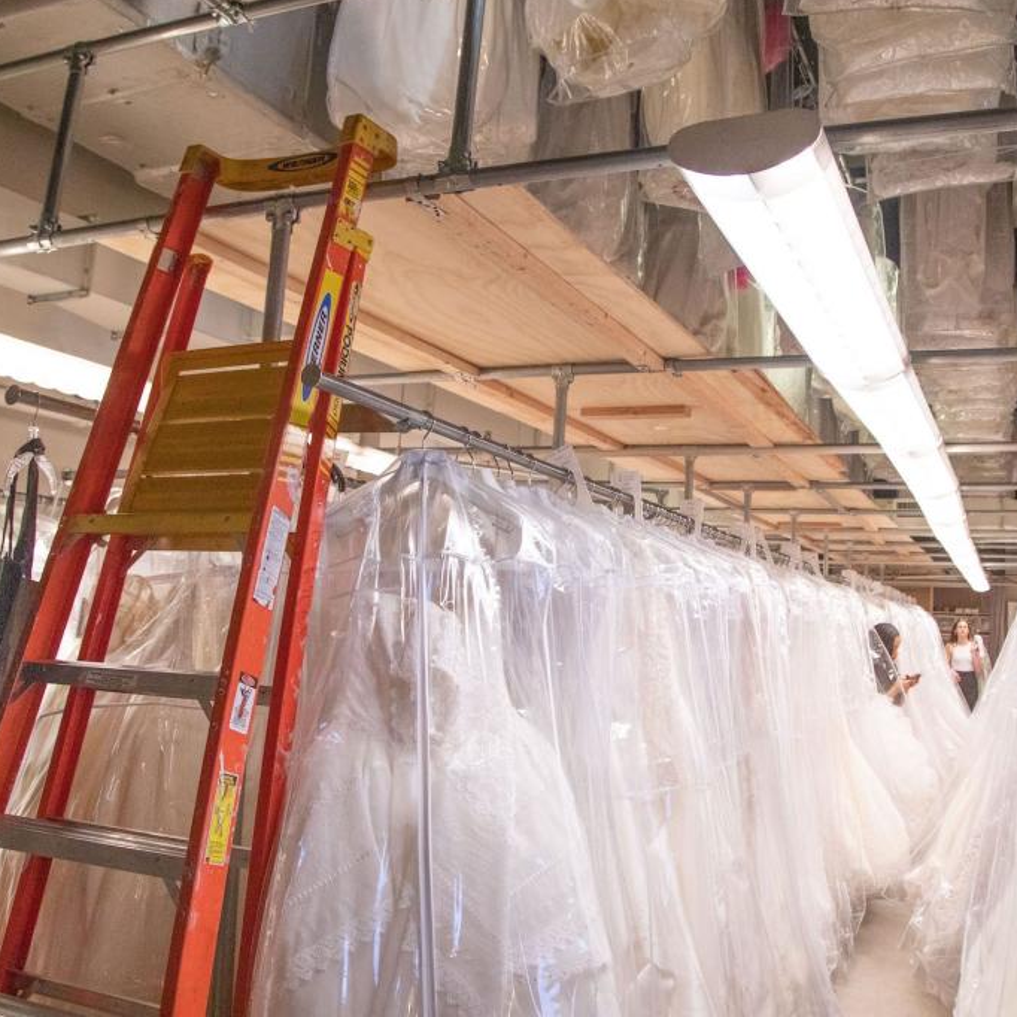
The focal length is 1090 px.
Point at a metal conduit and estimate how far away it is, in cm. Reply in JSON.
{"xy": [798, 361], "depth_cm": 352.3}
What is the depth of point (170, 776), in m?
2.38
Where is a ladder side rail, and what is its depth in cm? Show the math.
Location: (88, 649)
Edge pixels: (5, 989), (196, 255)
Size in pixels = sqrt((196 - 5)**2 + (989 - 255)**2) = 758 px
Real size ~ 154.3 cm
Distance from the camera = focal length * real size / size in pixels = 1090 * 154.3 / 758 = 221.9 cm
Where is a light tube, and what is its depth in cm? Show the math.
Location: (826, 290)
Edge pixels: (728, 120), (983, 589)
Size in pixels = sqrt((983 - 728)**2 + (589 - 120)**2) = 534 px
Real size ~ 114.3 cm
Distance from the camera = focal length * real size / size in pixels = 1090 * 114.3 / 534 = 233.3 cm
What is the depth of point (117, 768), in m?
2.37
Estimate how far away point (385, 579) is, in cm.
224.2
